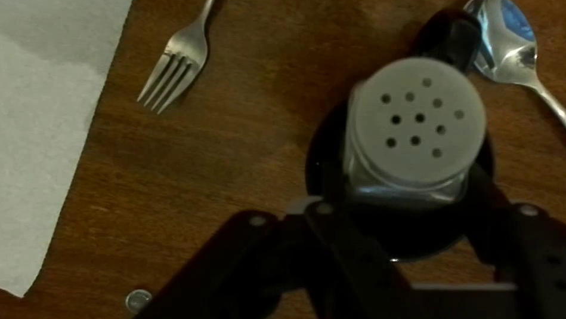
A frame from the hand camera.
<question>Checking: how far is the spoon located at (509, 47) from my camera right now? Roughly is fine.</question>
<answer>0.24 m</answer>
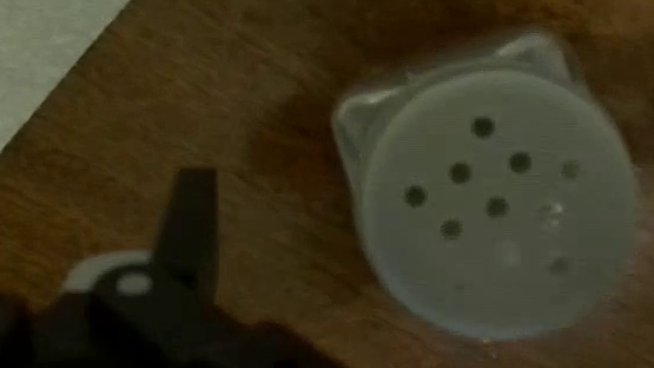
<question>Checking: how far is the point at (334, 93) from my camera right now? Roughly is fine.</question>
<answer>0.23 m</answer>
